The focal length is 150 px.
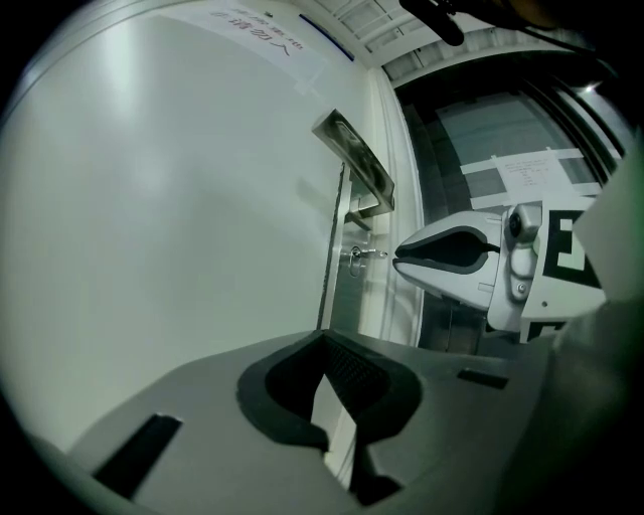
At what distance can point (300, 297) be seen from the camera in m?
0.145

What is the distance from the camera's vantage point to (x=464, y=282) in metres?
0.101

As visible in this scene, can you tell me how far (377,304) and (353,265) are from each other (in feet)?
0.234

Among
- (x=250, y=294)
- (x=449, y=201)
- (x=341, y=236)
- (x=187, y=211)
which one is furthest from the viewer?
(x=449, y=201)

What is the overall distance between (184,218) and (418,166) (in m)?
0.712

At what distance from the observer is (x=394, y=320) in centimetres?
21.2

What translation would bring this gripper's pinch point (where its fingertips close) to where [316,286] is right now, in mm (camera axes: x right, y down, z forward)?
(-15, -22, 50)

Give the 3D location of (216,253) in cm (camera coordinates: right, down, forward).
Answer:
(-7.7, -0.2, 9.7)

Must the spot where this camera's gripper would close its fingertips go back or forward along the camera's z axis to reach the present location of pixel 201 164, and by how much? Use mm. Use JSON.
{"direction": "back", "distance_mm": 23}

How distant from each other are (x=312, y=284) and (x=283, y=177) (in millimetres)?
112

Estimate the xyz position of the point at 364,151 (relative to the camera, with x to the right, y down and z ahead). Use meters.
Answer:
(0.036, -0.092, 0.113)

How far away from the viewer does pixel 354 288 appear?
0.188 metres

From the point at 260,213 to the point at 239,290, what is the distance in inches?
2.56

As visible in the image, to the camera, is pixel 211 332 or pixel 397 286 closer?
pixel 211 332

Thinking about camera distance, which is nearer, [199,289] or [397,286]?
[199,289]

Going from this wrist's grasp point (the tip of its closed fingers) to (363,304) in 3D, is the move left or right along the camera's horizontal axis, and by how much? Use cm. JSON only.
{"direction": "right", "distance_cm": 4.8}

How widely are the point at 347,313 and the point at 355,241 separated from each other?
0.090m

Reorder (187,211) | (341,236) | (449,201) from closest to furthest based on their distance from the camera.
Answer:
(187,211)
(341,236)
(449,201)

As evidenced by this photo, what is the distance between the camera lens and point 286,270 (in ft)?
0.446

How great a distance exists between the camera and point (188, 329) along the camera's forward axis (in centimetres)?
7.8

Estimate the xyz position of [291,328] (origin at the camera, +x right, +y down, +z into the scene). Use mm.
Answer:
(-30, 68, 135)

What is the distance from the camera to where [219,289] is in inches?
3.81

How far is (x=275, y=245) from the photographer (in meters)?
0.130

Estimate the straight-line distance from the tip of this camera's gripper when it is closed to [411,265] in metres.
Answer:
0.099

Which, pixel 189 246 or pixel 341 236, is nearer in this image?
pixel 189 246

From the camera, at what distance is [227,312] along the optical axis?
9.9 centimetres
